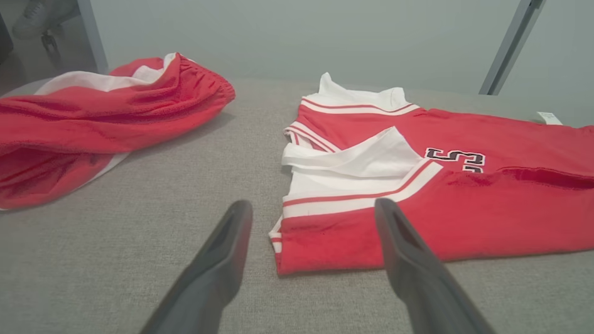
For the surface at <535, 280> versus the surface at <107, 17>, the deeper object is the surface at <107, 17>.
The estimated depth of the surface at <332, 75> from the camera is eighty centimetres.
The estimated depth of the surface at <401, 220> from the camera is nine centimetres.
Looking at the surface at <366, 98> and the surface at <93, 130>, the one further back is the surface at <366, 98>.
From the viewpoint of this photo, the surface at <17, 173> is twenty-four centimetres away.
